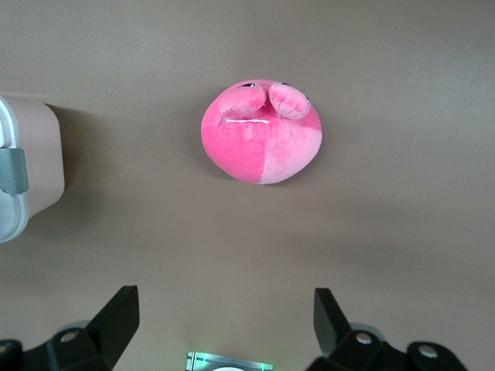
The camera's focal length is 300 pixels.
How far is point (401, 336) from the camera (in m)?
0.63
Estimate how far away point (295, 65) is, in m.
0.51
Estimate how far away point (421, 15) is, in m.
0.48
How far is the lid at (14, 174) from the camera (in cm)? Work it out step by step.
Physical span ≈ 18.5 cm
Edges: (14, 114), (14, 237)
Span in the image = 237 − 114 = 123 px
Distance from the camera = focal length × physical span / span in the image = 300 × 18.5 / 123 = 45.1 cm
